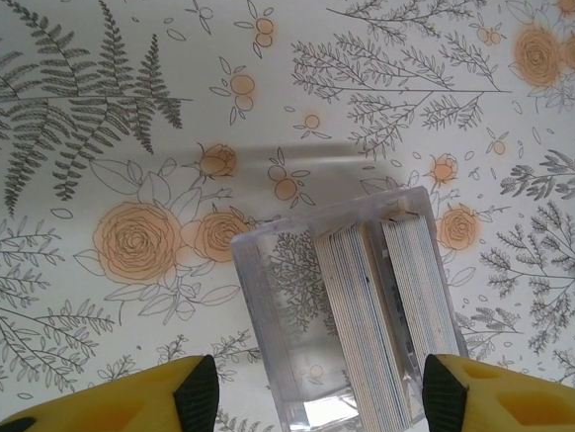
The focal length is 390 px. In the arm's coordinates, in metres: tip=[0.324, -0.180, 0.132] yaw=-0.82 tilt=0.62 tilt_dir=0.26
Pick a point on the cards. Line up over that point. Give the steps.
Cards: at (374, 330)
Spot straight below the gripper: (250, 315)
Error right in the picture ≈ 0.040 m
Error up in the picture ≈ 0.000 m
Picture right, in the arm's axes = (cos(yaw), sin(yaw)) = (cos(-0.82), sin(-0.82)) = (0.682, -0.731)
Picture up, in the arm's axes = (-sin(yaw), cos(yaw)) = (0.731, 0.682)
Move = error right × picture right + error up × picture up = 0.040 × (0.682, -0.731) + 0.000 × (0.731, 0.682) = (0.027, -0.029) m
Target = tip + move = (0.324, -0.180) + (0.027, -0.029) = (0.351, -0.209) m
Distance to move = √(0.027² + (-0.029)²) = 0.040 m
Lined up already (within 0.02 m)? 0.040 ≥ 0.02, so no
